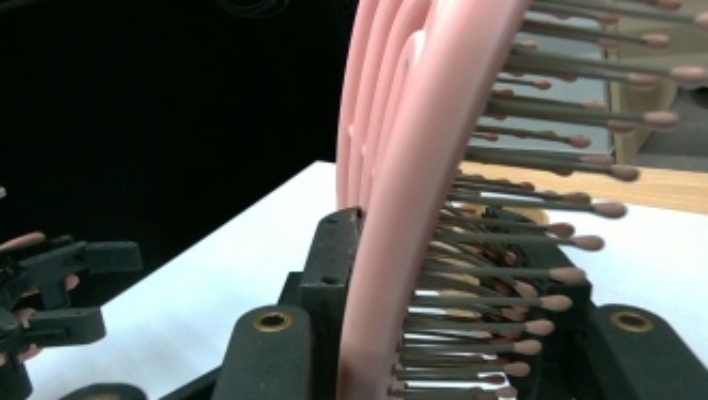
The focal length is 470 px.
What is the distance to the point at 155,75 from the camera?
129.2cm

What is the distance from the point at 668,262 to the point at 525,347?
1.045 feet

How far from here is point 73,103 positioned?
3.787 ft

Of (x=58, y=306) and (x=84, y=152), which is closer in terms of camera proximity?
(x=58, y=306)

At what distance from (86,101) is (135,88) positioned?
0.13 meters

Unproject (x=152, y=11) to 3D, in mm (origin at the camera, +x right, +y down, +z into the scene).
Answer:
(-528, -497, 1276)

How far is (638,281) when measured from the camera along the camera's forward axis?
12.46 inches

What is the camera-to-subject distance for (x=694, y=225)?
34.5cm

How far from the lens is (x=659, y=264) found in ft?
1.06

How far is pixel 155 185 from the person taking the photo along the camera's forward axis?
132.4 centimetres

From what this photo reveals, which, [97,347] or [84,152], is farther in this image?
[84,152]

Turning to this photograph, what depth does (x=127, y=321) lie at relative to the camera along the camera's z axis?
0.51m

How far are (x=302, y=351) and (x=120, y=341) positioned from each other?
1.595ft

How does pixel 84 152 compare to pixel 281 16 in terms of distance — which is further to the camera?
pixel 281 16

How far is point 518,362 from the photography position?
79 millimetres

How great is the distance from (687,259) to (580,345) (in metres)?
0.32

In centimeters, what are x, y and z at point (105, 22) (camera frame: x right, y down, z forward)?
(-60.8, -43.6, 119.4)
